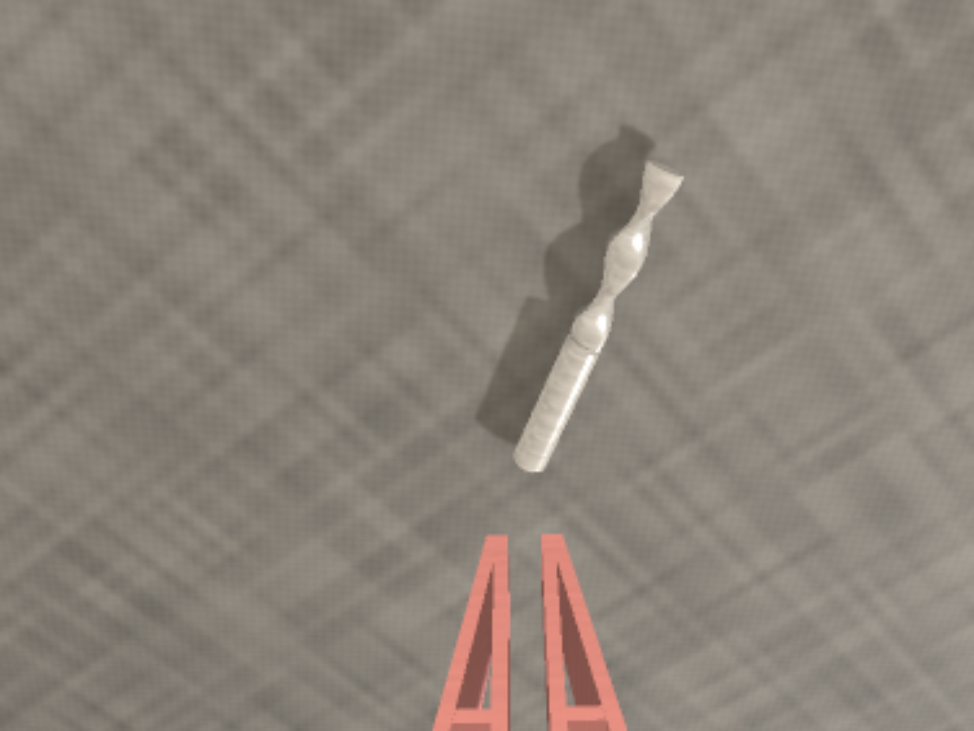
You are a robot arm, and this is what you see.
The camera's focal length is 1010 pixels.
Input: If I wanted my jaws lined up with the spot at pixel <174, 379>, how far would I slide sideways in centimetres? A rough figure will do. Reply in plain English.
Output: The lateral offset of the spot at pixel <174, 379> from the gripper fingertips is 7 centimetres to the left.
Input: how far the drill bit at <594, 322> from gripper fingers
Measure in centimetres. A rough figure will do. Reply in plain English.
Output: The gap between the jaw tips and the drill bit at <594, 322> is about 7 centimetres.
Input: Would the tool's pointing direction hit within 2 centimetres of the spot at pixel <387, 84>? Yes or no?
Output: no
Input: From the fingertips, how far forward (along the gripper axis) is the spot at pixel <174, 379> in centimetres? A rough figure will do. Reply in plain English.
Output: Moving straight along its axis, the tool tip reaches the level of the spot at pixel <174, 379> after 8 centimetres.
Input: How far should the end effector advance along its axis to be level with the spot at pixel <387, 84> in centimetres? A rough figure will do. Reply in plain English.
Output: Depth-wise, along the approach, the spot at pixel <387, 84> lies in front of the fingers by 7 centimetres.
